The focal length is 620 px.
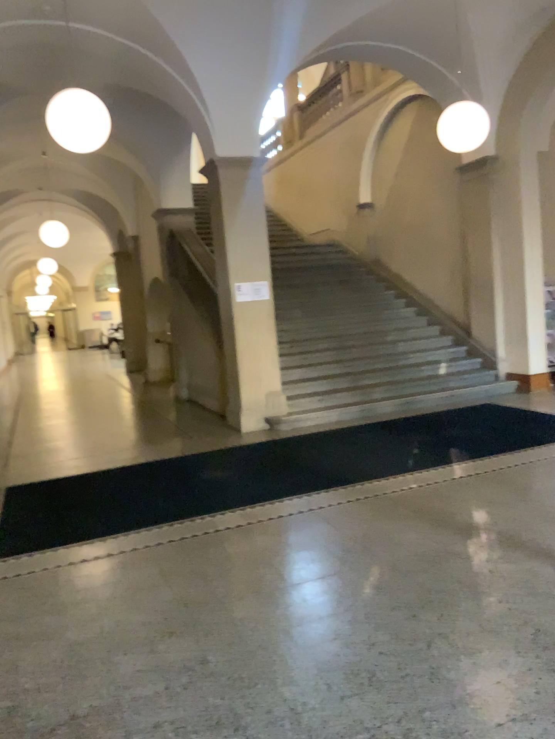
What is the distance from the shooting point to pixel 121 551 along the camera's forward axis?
4.06 meters

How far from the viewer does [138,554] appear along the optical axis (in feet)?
13.1

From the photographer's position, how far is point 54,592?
11.6ft

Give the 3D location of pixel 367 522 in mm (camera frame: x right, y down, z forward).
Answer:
(622, 1104, 4227)

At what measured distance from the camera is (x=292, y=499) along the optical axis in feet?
15.9

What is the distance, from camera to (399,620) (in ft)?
9.57

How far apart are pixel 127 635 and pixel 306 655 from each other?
35.6 inches

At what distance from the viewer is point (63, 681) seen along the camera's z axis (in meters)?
2.66

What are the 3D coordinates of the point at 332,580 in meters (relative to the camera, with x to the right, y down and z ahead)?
(0.31, 1.21, 3.40)

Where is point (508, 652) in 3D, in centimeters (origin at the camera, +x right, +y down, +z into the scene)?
(98, 123, 261)

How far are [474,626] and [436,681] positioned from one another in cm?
45

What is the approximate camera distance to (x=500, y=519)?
4.05 metres

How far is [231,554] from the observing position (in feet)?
12.7

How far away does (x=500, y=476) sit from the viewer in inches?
192
